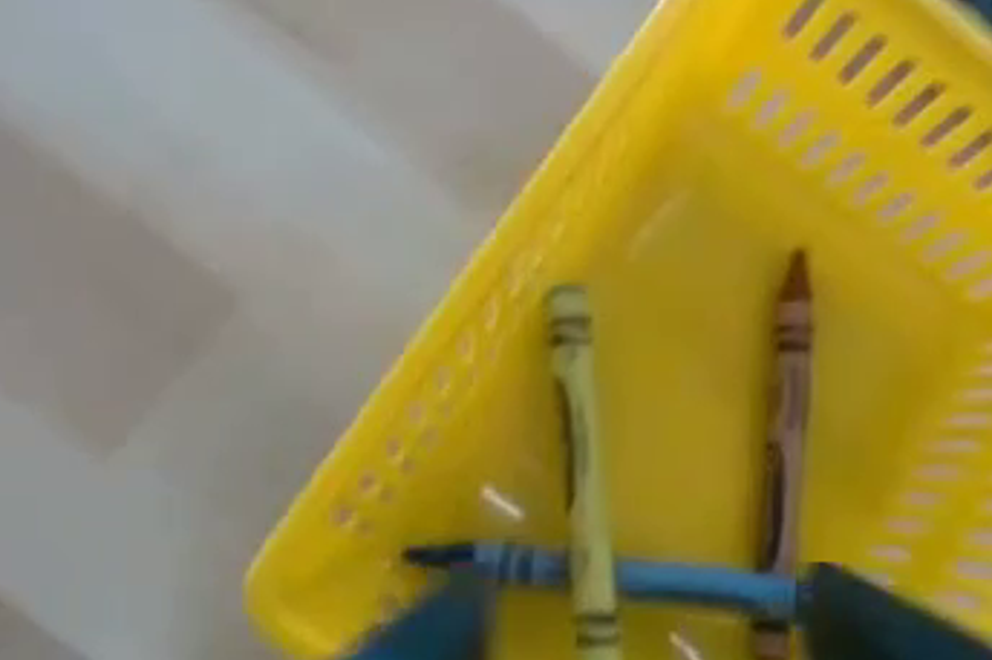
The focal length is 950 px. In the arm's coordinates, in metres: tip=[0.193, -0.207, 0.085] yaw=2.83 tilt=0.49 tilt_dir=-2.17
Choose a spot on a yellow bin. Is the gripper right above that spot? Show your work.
Yellow bin: at (814, 116)
Spot straight below the gripper: (581, 593)
Offset right in the picture ≈ 0.047 m
Offset up in the picture ≈ 0.097 m
Picture right, in the arm's axes = (cos(yaw), sin(yaw)) = (cos(2.83), sin(2.83)) = (-0.952, 0.307)
Picture up, in the arm's axes = (-sin(yaw), cos(yaw)) = (-0.307, -0.952)
Move = offset right * picture right + offset up * picture up = 0.047 * (-0.952, 0.307) + 0.097 * (-0.307, -0.952) = (-0.075, -0.078) m
Goal = tip + move = (0.193, -0.207) + (-0.075, -0.078) = (0.118, -0.285) m
Distance to move = sqrt((-0.075)^2 + (-0.078)^2) = 0.108 m
Lined up (within 0.02 m)? 0.108 >= 0.02, so no
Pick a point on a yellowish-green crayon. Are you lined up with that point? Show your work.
Yellowish-green crayon: at (572, 324)
Spot straight below the gripper: (581, 593)
Offset right in the picture ≈ -0.001 m
Offset up in the picture ≈ 0.054 m
Picture right, in the arm's axes = (cos(yaw), sin(yaw)) = (cos(2.83), sin(2.83)) = (-0.952, 0.307)
Picture up, in the arm's axes = (-sin(yaw), cos(yaw)) = (-0.307, -0.952)
Move = offset right * picture right + offset up * picture up = -0.001 * (-0.952, 0.307) + 0.054 * (-0.307, -0.952) = (-0.016, -0.052) m
Goal = tip + move = (0.193, -0.207) + (-0.016, -0.052) = (0.177, -0.259) m
Distance to move = sqrt((-0.016)^2 + (-0.052)^2) = 0.054 m
Lined up (within 0.02 m)? 0.054 >= 0.02, so no
